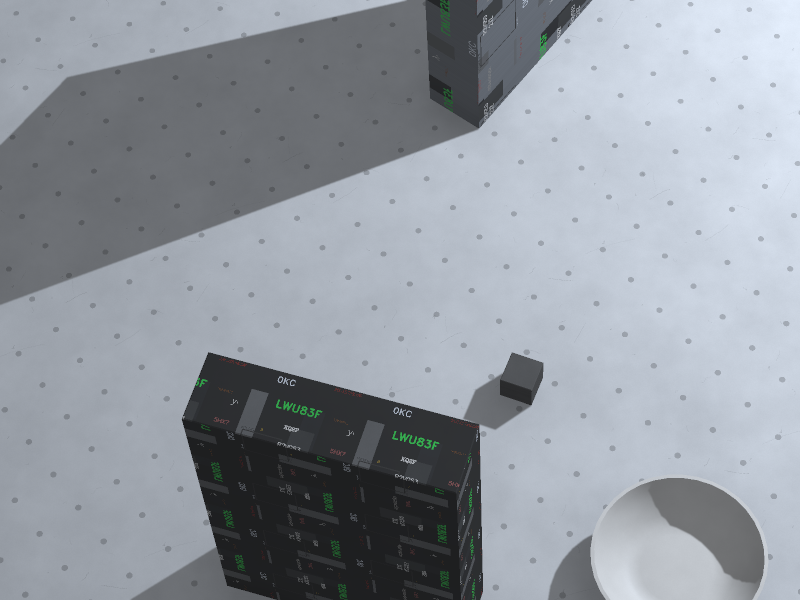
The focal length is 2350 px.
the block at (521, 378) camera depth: 2.0 m
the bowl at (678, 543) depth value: 1.9 m
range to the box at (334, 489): 1.7 m
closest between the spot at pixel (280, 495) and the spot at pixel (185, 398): The spot at pixel (280, 495)
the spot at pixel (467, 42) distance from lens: 2.0 m
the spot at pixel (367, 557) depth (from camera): 1.8 m
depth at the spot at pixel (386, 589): 1.8 m
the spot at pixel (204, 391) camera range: 1.7 m
